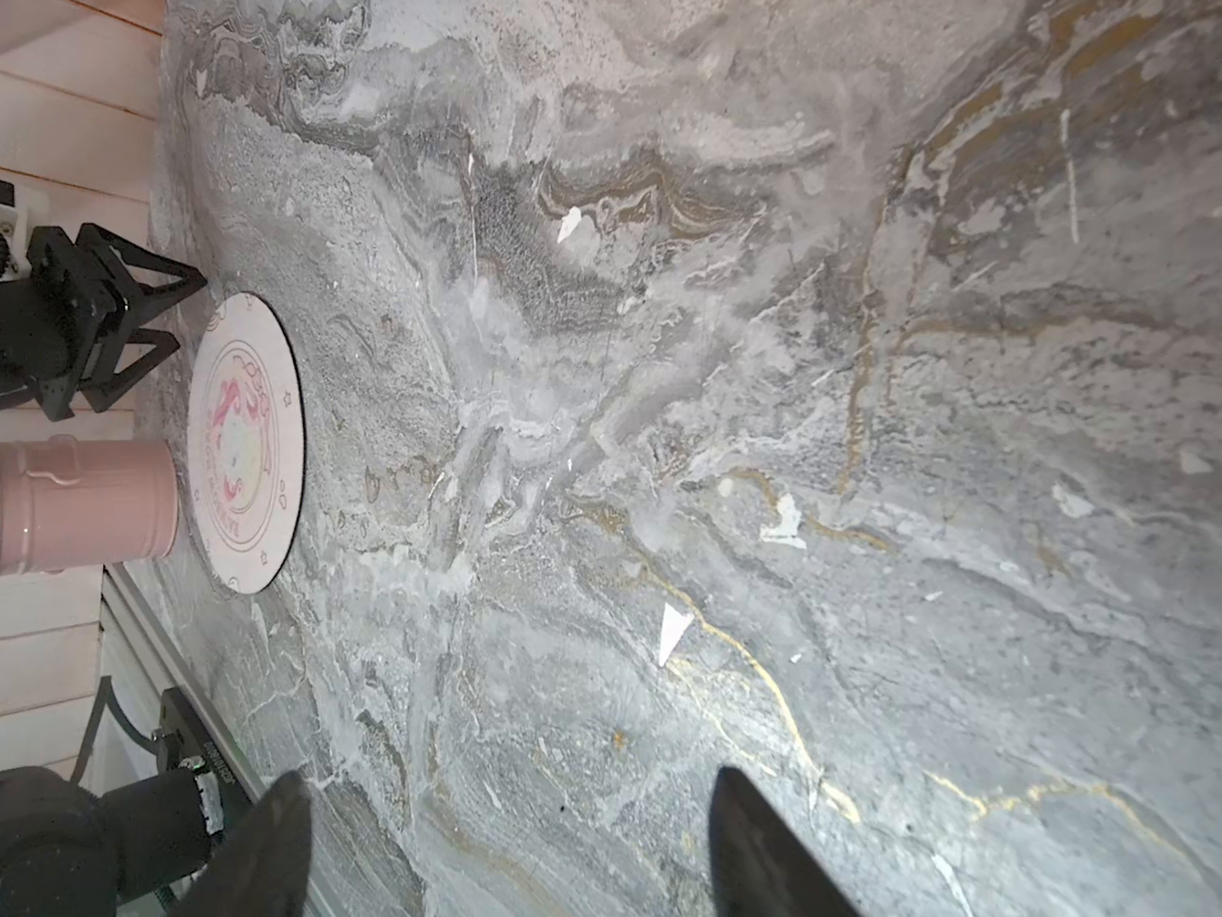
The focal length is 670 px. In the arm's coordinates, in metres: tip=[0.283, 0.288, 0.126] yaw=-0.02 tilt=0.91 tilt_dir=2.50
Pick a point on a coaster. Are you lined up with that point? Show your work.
Coaster: pixel (244, 397)
Spot straight below the gripper: (837, 646)
Offset right in the picture ≈ -0.369 m
Offset up in the picture ≈ 0.074 m
Picture right, in the arm's axes = (cos(yaw), sin(yaw)) = (cos(-0.02), sin(-0.02)) = (1.000, -0.020)
Picture up, in the arm's axes = (-sin(yaw), cos(yaw)) = (0.020, 1.000)
Move = offset right × picture right + offset up × picture up = -0.369 × (1.000, -0.020) + 0.074 × (0.020, 1.000) = (-0.368, 0.081) m
Goal = tip + move = (0.283, 0.288) + (-0.368, 0.081) = (-0.085, 0.369) m
Length of the move = √((-0.368)² + 0.081²) = 0.377 m
Lined up (within 0.02 m)? 0.377 ≥ 0.02, so no
